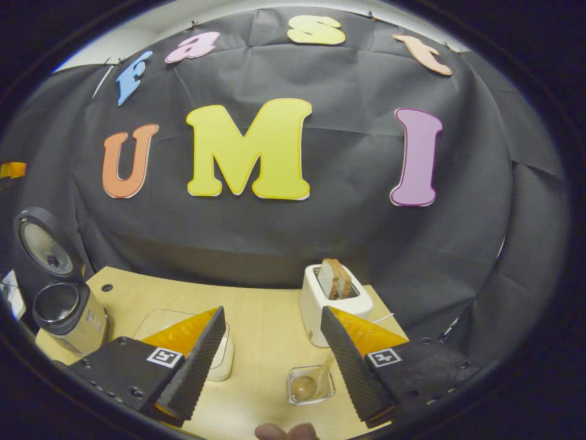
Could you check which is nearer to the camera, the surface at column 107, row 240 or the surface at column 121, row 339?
surface at column 121, row 339
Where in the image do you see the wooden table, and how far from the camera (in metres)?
column 158, row 293, 0.519 metres
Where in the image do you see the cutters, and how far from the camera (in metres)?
Not in this picture.
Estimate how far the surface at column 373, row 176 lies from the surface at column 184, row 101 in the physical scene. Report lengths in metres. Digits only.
0.584
